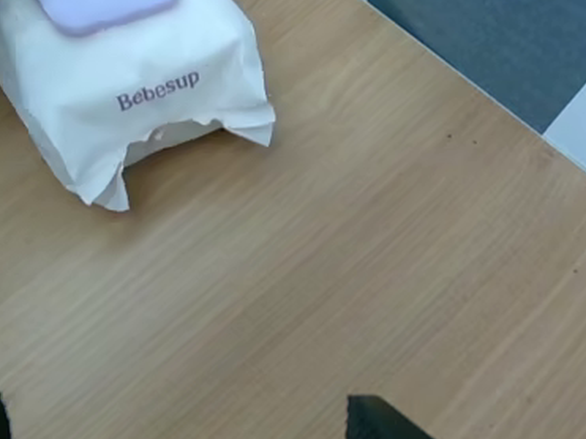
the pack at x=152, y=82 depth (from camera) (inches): 11.3
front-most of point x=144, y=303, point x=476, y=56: point x=144, y=303
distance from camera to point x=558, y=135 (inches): 14.8
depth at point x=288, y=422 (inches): 11.2
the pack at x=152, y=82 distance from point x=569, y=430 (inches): 10.2
